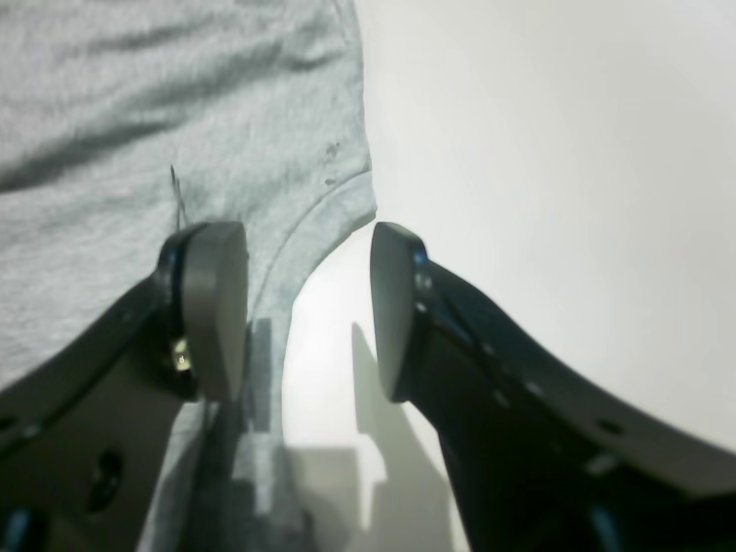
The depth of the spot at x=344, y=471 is 0.18 m.
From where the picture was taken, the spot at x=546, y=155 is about 0.24 m away.
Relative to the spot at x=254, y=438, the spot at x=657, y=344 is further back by 0.04 m.
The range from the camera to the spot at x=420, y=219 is 0.22 m.
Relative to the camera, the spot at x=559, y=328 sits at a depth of 0.21 m.
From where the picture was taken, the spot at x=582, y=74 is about 0.26 m away.
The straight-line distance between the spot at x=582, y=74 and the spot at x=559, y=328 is 0.16 m.
